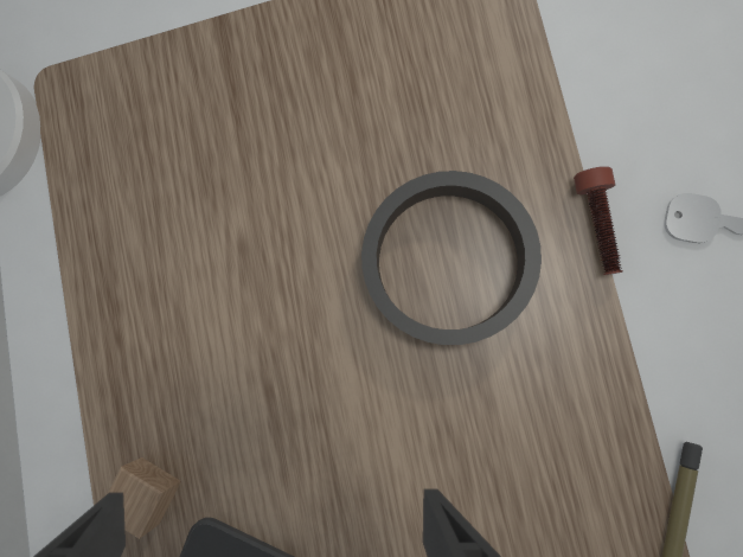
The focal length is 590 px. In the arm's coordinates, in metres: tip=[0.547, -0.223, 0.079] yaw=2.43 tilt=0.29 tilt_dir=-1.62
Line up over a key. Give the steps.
Key: at (709, 219)
Spot straight below the gripper: (346, 426)
Error right in the picture ≈ 0.193 m
Error up in the picture ≈ 0.110 m
Picture right, in the arm's axes = (cos(yaw), sin(yaw)) = (cos(2.43), sin(2.43)) = (-0.757, 0.653)
Picture up, in the arm's axes = (-sin(yaw), cos(yaw)) = (-0.653, -0.757)
Move = error right · picture right + error up · picture up = 0.193 · (-0.757, 0.653) + 0.110 · (-0.653, -0.757) = (-0.218, 0.043) m
New position = tip + move = (0.547, -0.223) + (-0.218, 0.043) = (0.329, -0.180) m
Length of the move = √((-0.218)² + 0.043²) = 0.222 m
Already lined up (within 0.02 m)? 0.222 ≥ 0.02, so no
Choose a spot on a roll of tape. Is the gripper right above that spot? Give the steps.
Roll of tape: at (484, 197)
Spot straight below the gripper: (346, 426)
Error right in the picture ≈ 0.078 m
Error up in the picture ≈ 0.124 m
Picture right, in the arm's axes = (cos(yaw), sin(yaw)) = (cos(2.43), sin(2.43)) = (-0.757, 0.653)
Picture up, in the arm's axes = (-sin(yaw), cos(yaw)) = (-0.653, -0.757)
Move = error right · picture right + error up · picture up = 0.078 · (-0.757, 0.653) + 0.124 · (-0.653, -0.757) = (-0.140, -0.043) m
New position = tip + move = (0.547, -0.223) + (-0.140, -0.043) = (0.407, -0.266) m
Length of the move = √((-0.140)² + (-0.043)²) = 0.146 m
Lined up (within 0.02 m)? 0.146 ≥ 0.02, so no
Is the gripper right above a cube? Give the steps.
Cube: at (143, 494)
Spot straight below the gripper: (346, 426)
Error right in the picture ≈ -0.106 m
Error up in the picture ≈ -0.033 m
Picture right, in the arm's axes = (cos(yaw), sin(yaw)) = (cos(2.43), sin(2.43)) = (-0.757, 0.653)
Picture up, in the arm's axes = (-sin(yaw), cos(yaw)) = (-0.653, -0.757)
Move = error right · picture right + error up · picture up = -0.106 · (-0.757, 0.653) + (-0.033) · (-0.653, -0.757) = (0.102, -0.044) m
New position = tip + move = (0.547, -0.223) + (0.102, -0.044) = (0.649, -0.267) m
Length of the move = √(0.102² + (-0.044)²) = 0.111 m
Lined up (within 0.02 m)? 0.111 ≥ 0.02, so no
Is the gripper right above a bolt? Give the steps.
Bolt: at (601, 213)
Spot straight below the gripper: (346, 426)
Error right in the picture ≈ 0.137 m
Error up in the picture ≈ 0.113 m
Picture right, in the arm's axes = (cos(yaw), sin(yaw)) = (cos(2.43), sin(2.43)) = (-0.757, 0.653)
Picture up, in the arm's axes = (-sin(yaw), cos(yaw)) = (-0.653, -0.757)
Move = error right · picture right + error up · picture up = 0.137 · (-0.757, 0.653) + 0.113 · (-0.653, -0.757) = (-0.177, 0.004) m
New position = tip + move = (0.547, -0.223) + (-0.177, 0.004) = (0.370, -0.219) m
Length of the move = √((-0.177)² + 0.004²) = 0.177 m
Lined up (within 0.02 m)? 0.177 ≥ 0.02, so no
